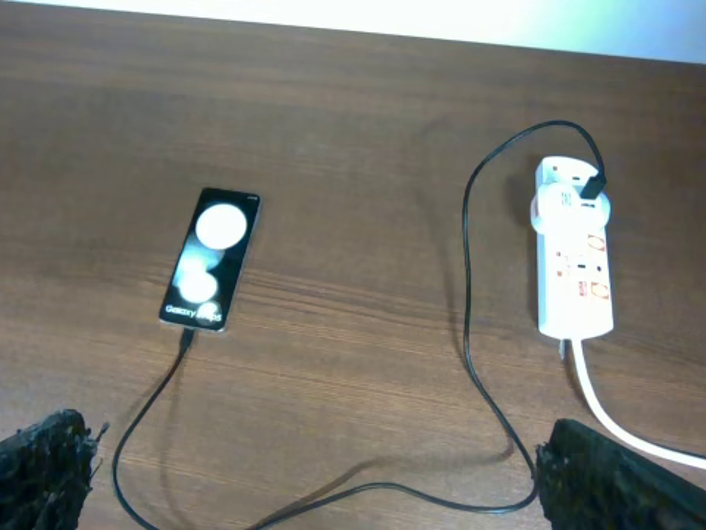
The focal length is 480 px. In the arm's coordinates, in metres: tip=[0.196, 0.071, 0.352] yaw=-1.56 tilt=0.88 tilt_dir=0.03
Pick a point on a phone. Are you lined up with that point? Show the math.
Phone: at (205, 277)
Spot straight below the gripper: (331, 482)
Error right in the picture ~ -0.135 m
Error up in the picture ~ 0.197 m
Picture right, in the arm's axes = (cos(yaw), sin(yaw)) = (cos(-1.56), sin(-1.56)) = (0.011, -1.000)
Picture up, in the arm's axes = (-sin(yaw), cos(yaw)) = (1.000, 0.011)
Move = error right * picture right + error up * picture up = -0.135 * (0.011, -1.000) + 0.197 * (1.000, 0.011) = (0.196, 0.137) m
Goal = tip + move = (0.196, 0.071) + (0.196, 0.137) = (0.392, 0.208) m
Length of the move = sqrt(0.196**2 + 0.137**2) = 0.239 m
Lined up (within 0.02 m)? 0.239 >= 0.02, so no
